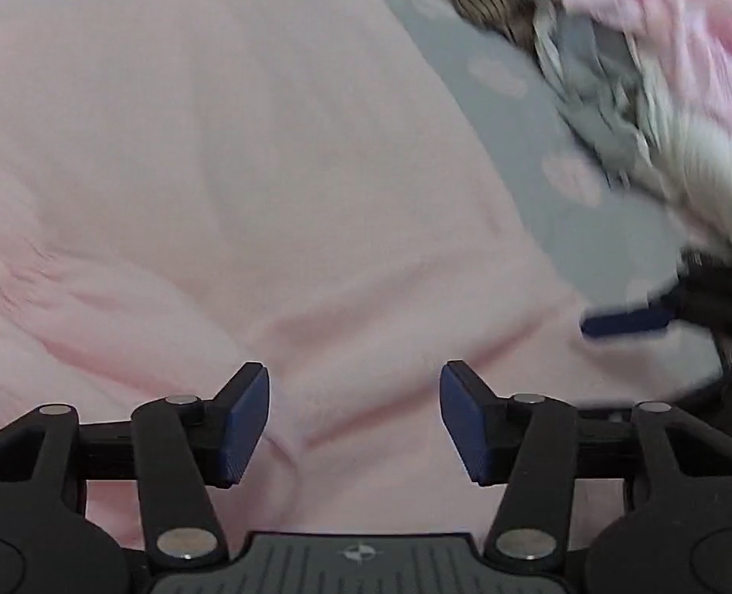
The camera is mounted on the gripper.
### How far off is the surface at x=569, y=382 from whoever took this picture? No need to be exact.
34 centimeters

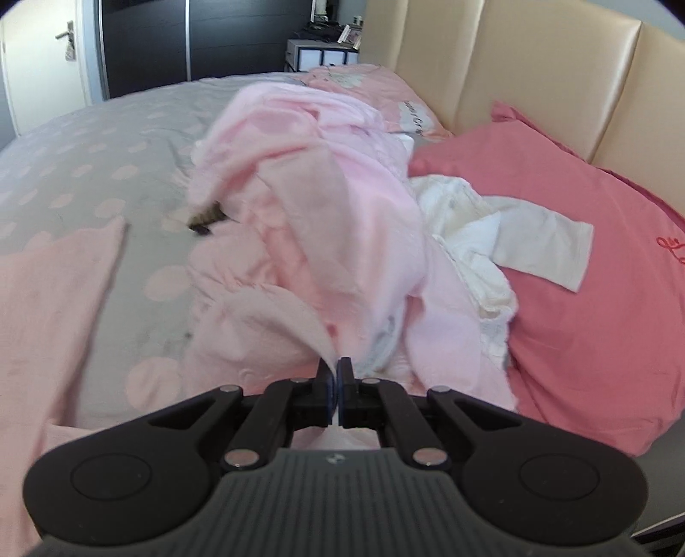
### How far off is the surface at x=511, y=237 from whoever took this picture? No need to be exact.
37 centimeters

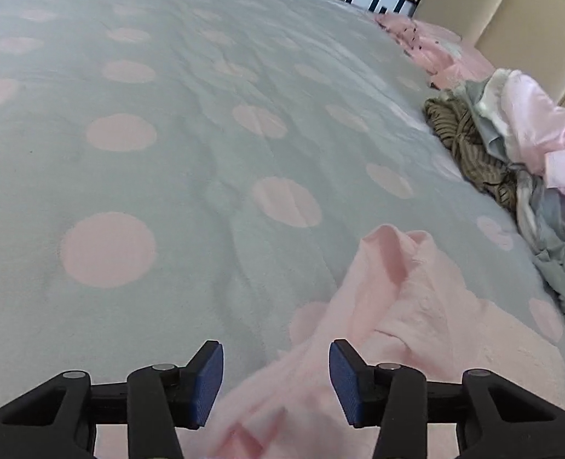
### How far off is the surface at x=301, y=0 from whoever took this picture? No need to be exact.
113 centimeters

